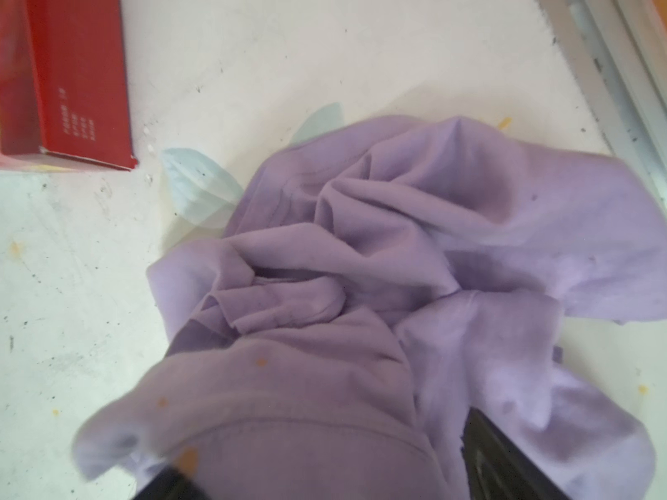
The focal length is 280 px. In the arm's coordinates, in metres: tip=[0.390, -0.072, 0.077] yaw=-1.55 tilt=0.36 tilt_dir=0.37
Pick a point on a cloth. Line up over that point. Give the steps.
Cloth: at (434, 242)
Spot straight below the gripper: (362, 342)
Gap right in the image ≈ 0.032 m
Gap up in the image ≈ 0.055 m
Image right, in the arm's axes = (cos(yaw), sin(yaw)) = (cos(-1.55), sin(-1.55)) = (0.021, -1.000)
Image up, in the arm's axes = (-sin(yaw), cos(yaw)) = (1.000, 0.021)
Move = gap right · image right + gap up · image up = 0.032 · (0.021, -1.000) + 0.055 · (1.000, 0.021) = (0.056, -0.031) m
Target = tip + move = (0.390, -0.072) + (0.056, -0.031) = (0.446, -0.103) m
Distance to move = √(0.056² + (-0.031)²) = 0.064 m
Already lined up (within 0.02 m)? 0.064 ≥ 0.02, so no
